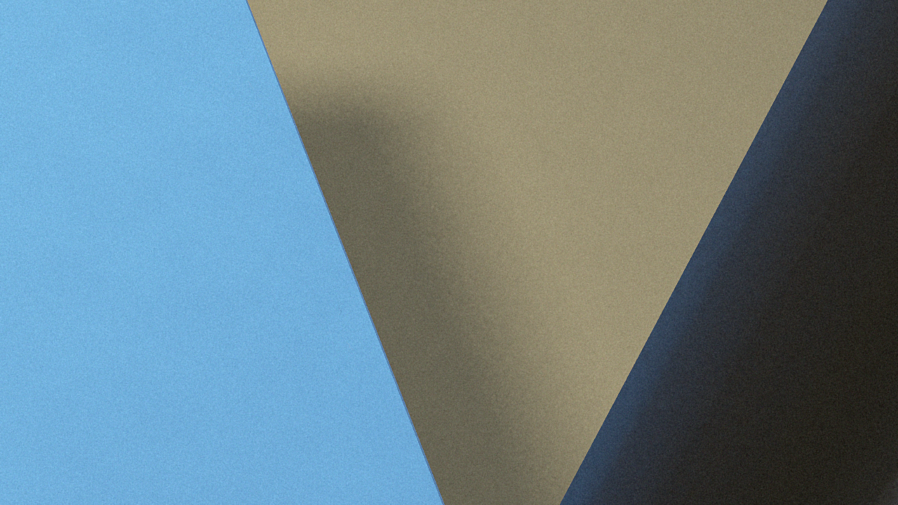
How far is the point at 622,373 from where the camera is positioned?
2.26 m

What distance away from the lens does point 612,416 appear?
57.1cm

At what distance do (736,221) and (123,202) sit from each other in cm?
81.5

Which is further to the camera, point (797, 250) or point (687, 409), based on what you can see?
point (687, 409)

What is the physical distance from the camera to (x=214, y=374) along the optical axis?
4.033 feet

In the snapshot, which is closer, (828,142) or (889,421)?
(828,142)

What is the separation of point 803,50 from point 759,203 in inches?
1.18

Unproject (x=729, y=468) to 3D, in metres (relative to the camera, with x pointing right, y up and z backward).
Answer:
(0.054, -0.042, -0.535)

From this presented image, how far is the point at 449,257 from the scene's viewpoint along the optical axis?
231.4 centimetres

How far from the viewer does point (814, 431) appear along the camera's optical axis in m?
0.52

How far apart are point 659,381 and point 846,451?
1.63 inches

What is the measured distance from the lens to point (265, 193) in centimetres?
132.7

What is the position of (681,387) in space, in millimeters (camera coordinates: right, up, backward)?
(45, -26, -536)

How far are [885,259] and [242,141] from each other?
35.06 inches

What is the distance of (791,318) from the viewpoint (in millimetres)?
502

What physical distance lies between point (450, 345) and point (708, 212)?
326 mm

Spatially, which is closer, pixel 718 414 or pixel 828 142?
pixel 828 142

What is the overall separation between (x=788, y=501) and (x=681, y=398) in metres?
0.03

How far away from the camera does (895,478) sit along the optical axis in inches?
21.10

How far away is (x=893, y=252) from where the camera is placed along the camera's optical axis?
18.84 inches

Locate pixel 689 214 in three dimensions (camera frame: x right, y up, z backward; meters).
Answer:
(0.210, 0.033, -2.434)
